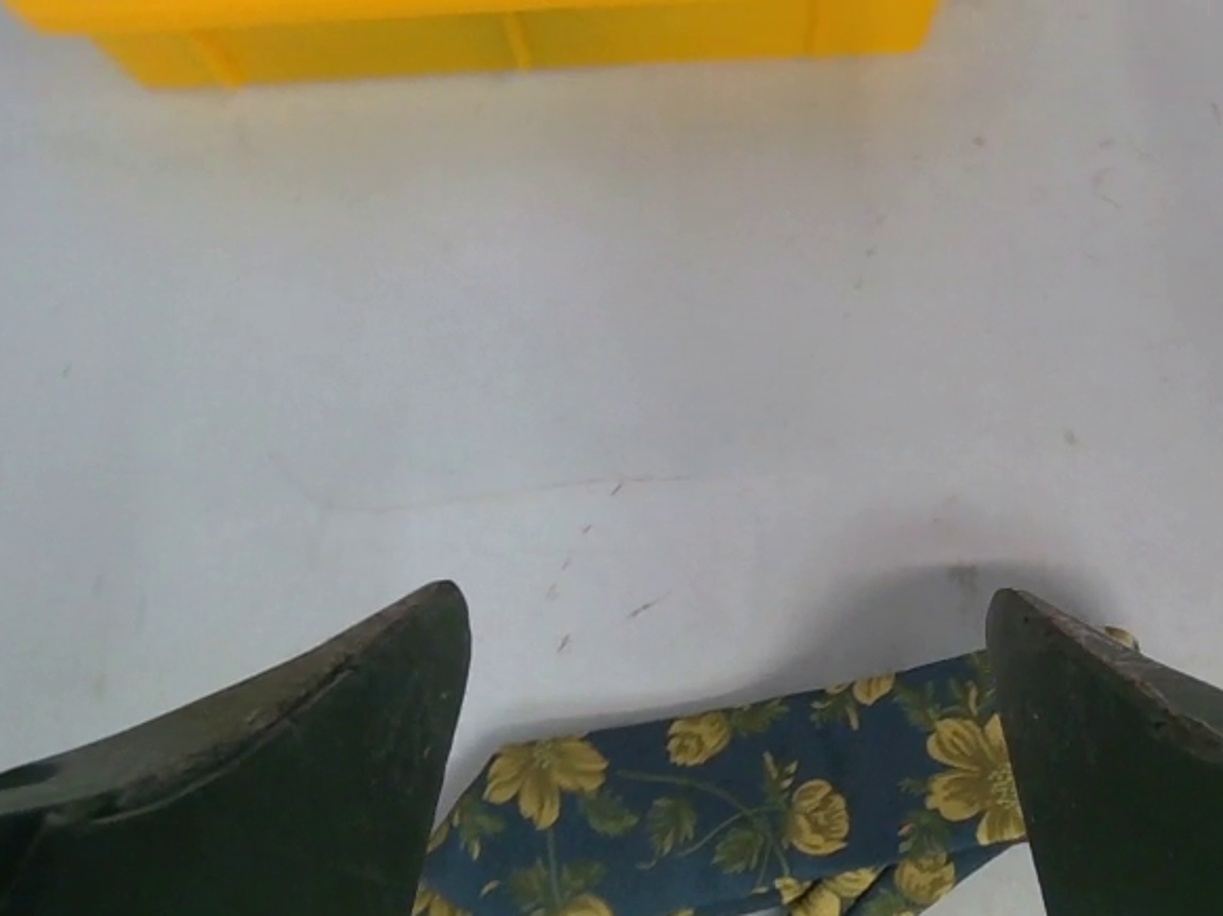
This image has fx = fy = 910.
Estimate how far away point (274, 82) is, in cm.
39.3
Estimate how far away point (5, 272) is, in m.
0.372
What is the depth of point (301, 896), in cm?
9.4
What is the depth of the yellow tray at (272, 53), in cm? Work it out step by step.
True span ≈ 34.1 cm
Edge pixels: (97, 44), (919, 44)
Apparent span = 919 − 97 = 822 px
Depth = focal length × true span / apparent span = 910 × 34.1 / 822 = 37.8 cm
